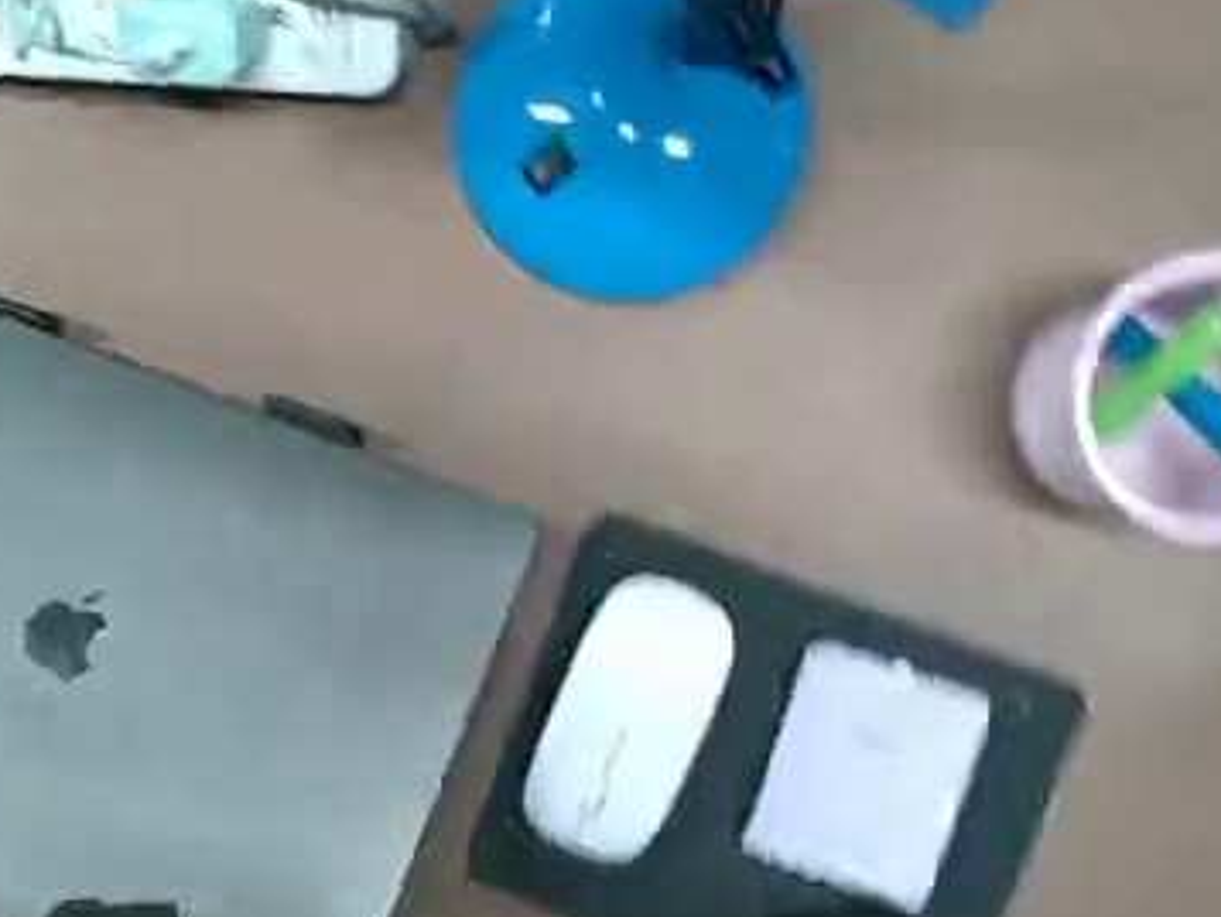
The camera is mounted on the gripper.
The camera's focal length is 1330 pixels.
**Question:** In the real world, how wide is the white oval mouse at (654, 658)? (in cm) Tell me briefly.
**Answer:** The true width of the white oval mouse at (654, 658) is 5.6 centimeters.

